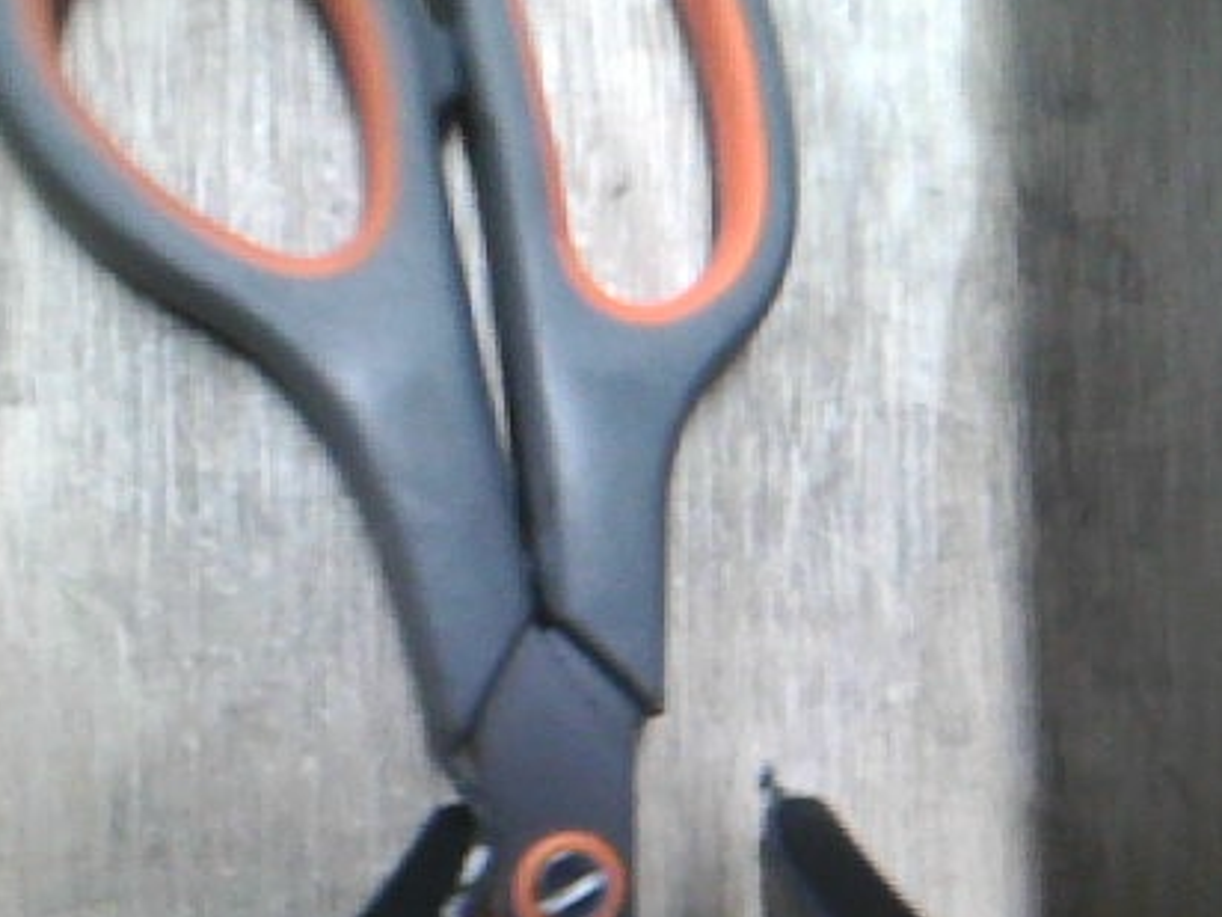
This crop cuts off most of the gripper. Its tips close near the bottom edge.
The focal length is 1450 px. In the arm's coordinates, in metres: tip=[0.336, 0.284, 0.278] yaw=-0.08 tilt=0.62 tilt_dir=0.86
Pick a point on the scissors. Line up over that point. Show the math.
Scissors: at (535, 577)
Where the gripper would land: (574, 881)
Gap right in the picture: about -0.002 m
Gap up in the picture: about 0.029 m
Picture right, in the arm's axes = (cos(yaw), sin(yaw)) = (cos(-0.08), sin(-0.08)) = (0.997, -0.080)
Picture up, in the arm's axes = (-sin(yaw), cos(yaw)) = (0.080, 0.997)
Move = gap right * picture right + gap up * picture up = -0.002 * (0.997, -0.080) + 0.029 * (0.080, 0.997) = (0.000, 0.029) m
New position = tip + move = (0.336, 0.284) + (0.000, 0.029) = (0.336, 0.313) m
Distance to move = sqrt(0.000^2 + 0.029^2) = 0.029 m
Lined up to begin with (within 0.02 m)? 0.029 >= 0.02, so no
